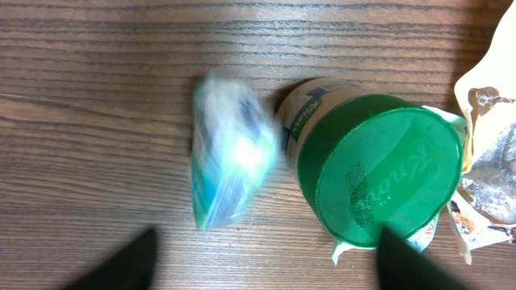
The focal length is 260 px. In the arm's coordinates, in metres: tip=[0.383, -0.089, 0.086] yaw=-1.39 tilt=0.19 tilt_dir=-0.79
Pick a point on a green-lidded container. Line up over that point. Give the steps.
Green-lidded container: pixel (373, 148)
Where the gripper would land: (243, 177)
Gap right in the image ≈ 0.046 m
Gap up in the image ≈ 0.029 m
Image right, in the arm's axes = (cos(yaw), sin(yaw)) = (cos(-1.39), sin(-1.39)) = (0.180, -0.984)
Image up, in the arm's axes = (-sin(yaw), cos(yaw)) = (0.984, 0.180)
Move = gap right × image right + gap up × image up = 0.046 × (0.180, -0.984) + 0.029 × (0.984, 0.180) = (0.037, -0.040) m
Goal = tip + move = (0.383, -0.089) + (0.037, -0.040) = (0.420, -0.129) m
Length of the move = √(0.037² + (-0.040)²) = 0.054 m
Lined up before the move (within 0.02 m)? 0.054 ≥ 0.02, so no
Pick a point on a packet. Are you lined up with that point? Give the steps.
Packet: pixel (235, 149)
Where the gripper would land: (243, 177)
Gap right in the image ≈ -0.003 m
Gap up in the image ≈ 0.016 m
Image right, in the arm's axes = (cos(yaw), sin(yaw)) = (cos(-1.39), sin(-1.39)) = (0.180, -0.984)
Image up, in the arm's axes = (-sin(yaw), cos(yaw)) = (0.984, 0.180)
Move = gap right × image right + gap up × image up = -0.003 × (0.180, -0.984) + 0.016 × (0.984, 0.180) = (0.015, 0.006) m
Goal = tip + move = (0.383, -0.089) + (0.015, 0.006) = (0.398, -0.083) m
Length of the move = √(0.015² + 0.006²) = 0.016 m
Lined up (within 0.02 m)? 0.016 < 0.02, so yes
